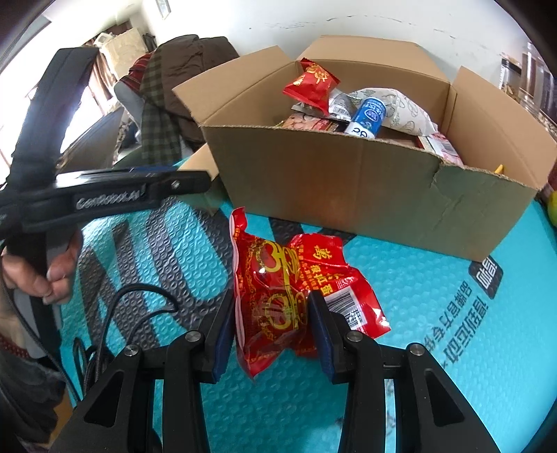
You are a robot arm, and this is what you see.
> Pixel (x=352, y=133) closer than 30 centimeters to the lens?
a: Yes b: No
a: Yes
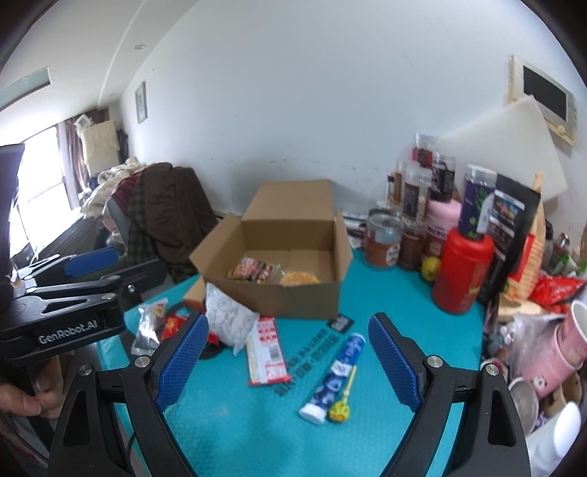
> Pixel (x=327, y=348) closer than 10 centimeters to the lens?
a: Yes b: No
b: No
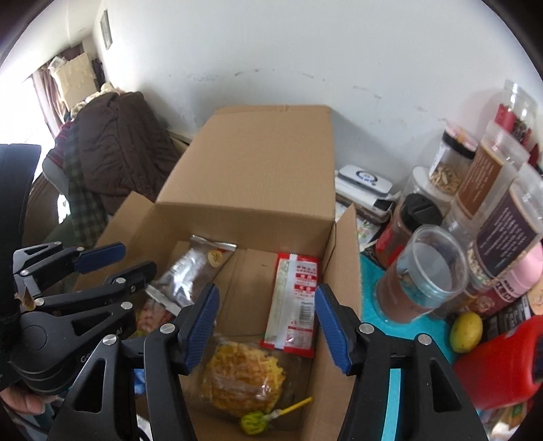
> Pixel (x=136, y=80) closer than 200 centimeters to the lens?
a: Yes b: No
a: Yes
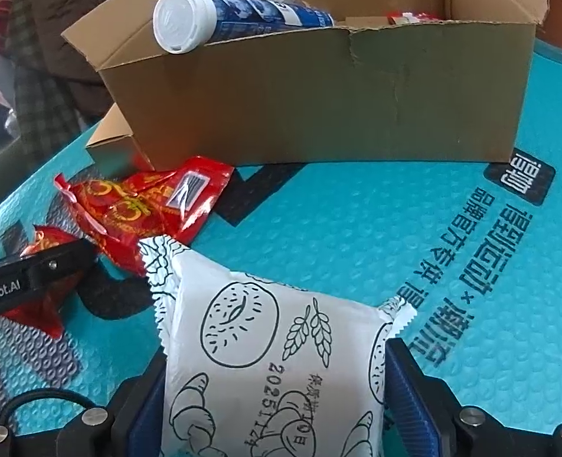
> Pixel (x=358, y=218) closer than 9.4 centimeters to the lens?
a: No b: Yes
a: No
